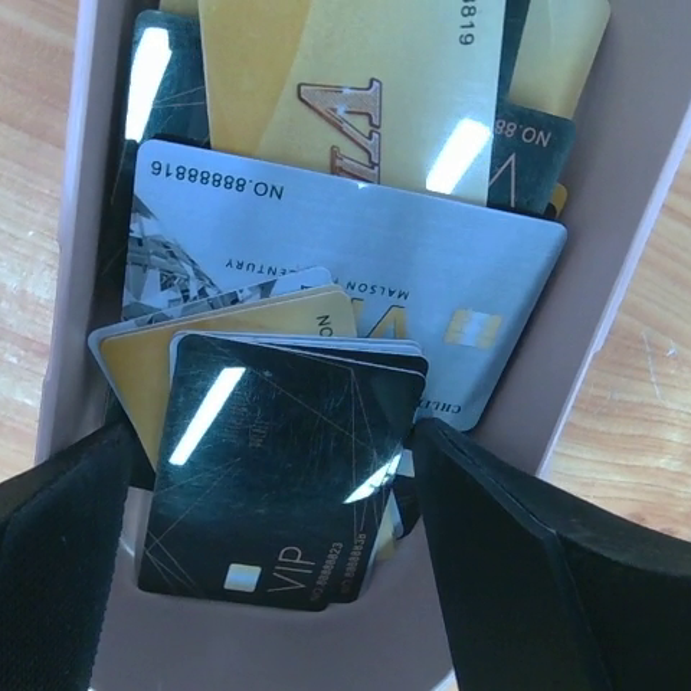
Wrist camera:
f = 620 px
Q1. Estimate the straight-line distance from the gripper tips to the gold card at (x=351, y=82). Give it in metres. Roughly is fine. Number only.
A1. 0.08

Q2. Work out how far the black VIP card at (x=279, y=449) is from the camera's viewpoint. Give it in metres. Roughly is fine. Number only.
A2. 0.13

